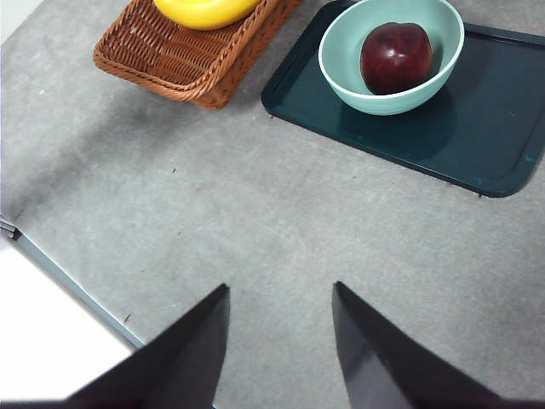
Prompt: Compute the depth of the tray at <476, 129> in camera coordinates. Report lengths in m. Digits only.
Response: 0.332

Prompt: What distance is the spot at <304, 57> from the camera at? Report lengths in m. Digits only.
Response: 0.430

Prompt: Measure how far the spot at <163, 204> and the spot at <61, 136> are from each other. Report lengths in m. Digits only.
Response: 0.210

Prompt: How much is the distance from the tray at <476, 129> to the spot at <530, 264>? Report lengths in m. Digits only.
Response: 0.121

Prompt: Is the spot at <213, 370> set back farther from the camera than the spot at <312, 307>? (yes/no)
Response: No

